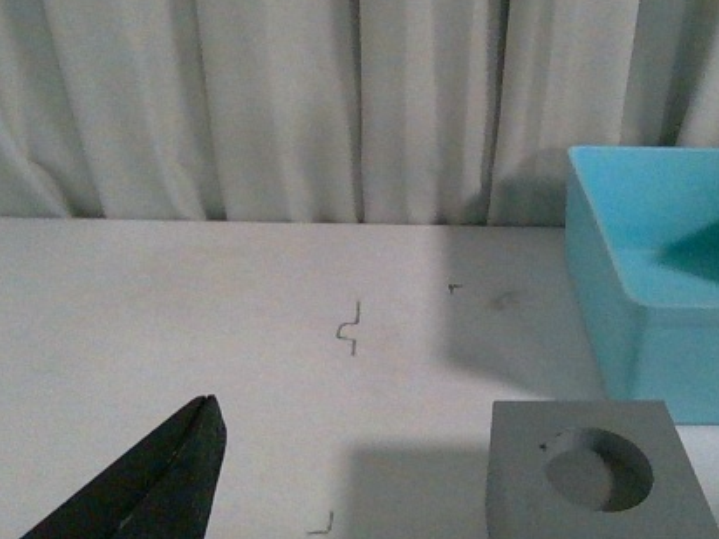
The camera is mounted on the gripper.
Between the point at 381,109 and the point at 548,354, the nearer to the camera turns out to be the point at 548,354.
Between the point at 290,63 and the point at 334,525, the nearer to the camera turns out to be the point at 334,525.
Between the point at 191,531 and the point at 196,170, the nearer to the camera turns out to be the point at 191,531.
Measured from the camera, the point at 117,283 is 0.611 meters away.
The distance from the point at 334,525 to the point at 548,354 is 0.207 meters.
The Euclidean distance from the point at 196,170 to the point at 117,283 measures 0.132 meters.
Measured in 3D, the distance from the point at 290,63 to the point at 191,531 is 0.534 meters.
